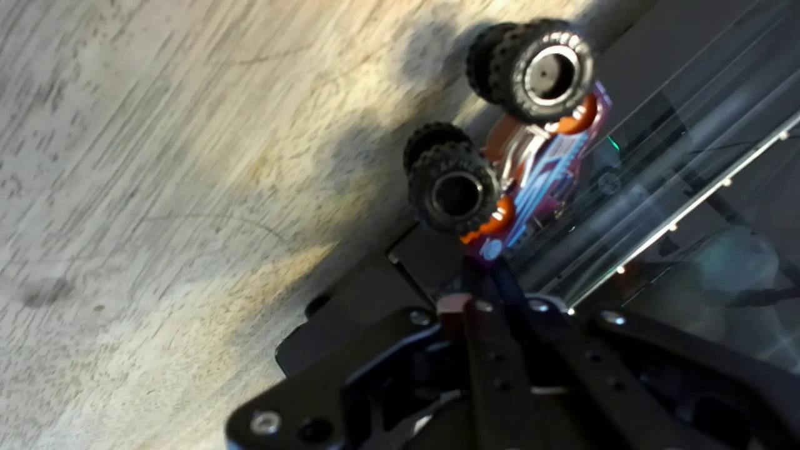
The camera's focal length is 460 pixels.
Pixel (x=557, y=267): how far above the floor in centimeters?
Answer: 7.1
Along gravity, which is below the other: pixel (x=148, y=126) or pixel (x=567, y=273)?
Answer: pixel (x=148, y=126)
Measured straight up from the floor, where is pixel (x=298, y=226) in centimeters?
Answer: 0.0
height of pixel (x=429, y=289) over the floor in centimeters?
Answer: 4.5
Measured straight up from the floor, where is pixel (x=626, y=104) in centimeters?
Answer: 4.4
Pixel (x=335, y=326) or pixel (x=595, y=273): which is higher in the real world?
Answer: pixel (x=595, y=273)
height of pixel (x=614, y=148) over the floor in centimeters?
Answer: 5.0
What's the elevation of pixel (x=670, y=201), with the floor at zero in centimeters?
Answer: 7.9
